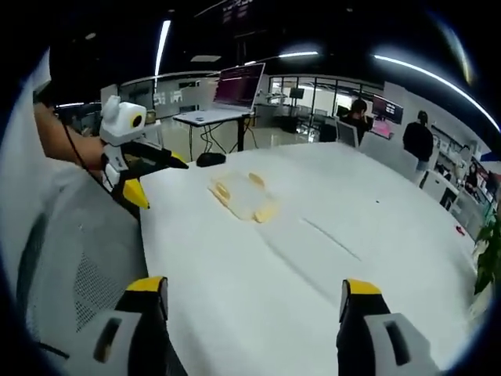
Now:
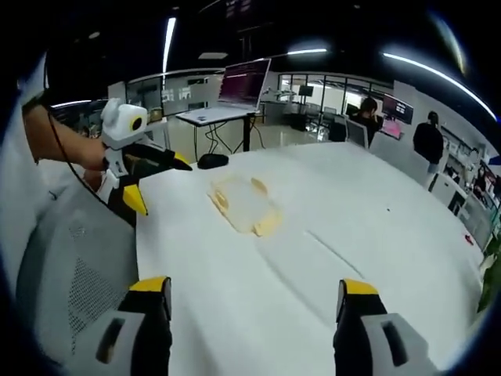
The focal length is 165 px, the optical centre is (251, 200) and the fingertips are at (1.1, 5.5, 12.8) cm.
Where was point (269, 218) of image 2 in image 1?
[267, 208]
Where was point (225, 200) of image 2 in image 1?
[227, 192]
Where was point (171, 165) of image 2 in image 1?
[168, 164]
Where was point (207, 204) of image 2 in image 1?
[208, 197]
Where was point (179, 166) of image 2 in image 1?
[176, 165]
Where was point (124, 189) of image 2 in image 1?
[125, 183]
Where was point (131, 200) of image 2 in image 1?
[132, 194]
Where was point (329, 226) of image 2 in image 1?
[325, 215]
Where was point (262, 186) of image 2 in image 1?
[260, 181]
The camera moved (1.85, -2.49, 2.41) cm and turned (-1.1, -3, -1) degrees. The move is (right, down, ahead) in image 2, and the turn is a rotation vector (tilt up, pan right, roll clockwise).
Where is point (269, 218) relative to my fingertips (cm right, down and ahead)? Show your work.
Match in image 1: (267, 208)
Lens distortion: small
Without the rotation = (267, 208) rotated by (1.1, 3, 1) degrees = (276, 205)
Parallax in y = 205 - 218 = -13 px
Pixels from centre = 205 - 200 = 5 px
Depth = (focal length * move down - pixels from centre * move ahead) / parallax = (165 * (-2.49) - 5 * 2.41) / (-13) = (-410.85 - 12.05) / (-13) = -422.9 / (-13) = 32.5 cm
Right of the camera: about 3.5 cm
Down from the camera: about 3.7 cm
Offset = (right, down, depth) - fingertips = (3.5, 3.7, 32.5) - (1.1, 5.5, 12.8) = (2.4, -1.8, 19.7) cm
Is that point where the fingertips would close? no
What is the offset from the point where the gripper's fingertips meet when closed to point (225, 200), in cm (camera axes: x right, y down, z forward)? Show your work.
Match in image 1: (227, 192)
Lens distortion: small
Without the rotation = (227, 192) rotated by (1.1, 3, 1) degrees = (236, 189)
Parallax in x = 236 - 225 = 11 px
Pixels from centre = 236 - 251 = -15 px
Depth = (focal length * move right - pixels from centre * move ahead) / parallax = (165 * 1.85 - (-15) * 2.41) / 11 = (305.25 - (-36.15)) / 11 = 341.4 / 11 = 31.0 cm
Right of the camera = (x - centre x) * depth / focal length = (225 - 251) * 31.0 / 165 = -4.9 cm
Down from the camera = (y - centre y) * depth / focal length = (200 - 200) * 31.0 / 165 = 0.0 cm
Offset = (right, down, depth) - fingertips = (-4.9, 0.0, 31.0) - (1.1, 5.5, 12.8) = (-6.0, -5.5, 18.2) cm
Is that point where the fingertips would close? no
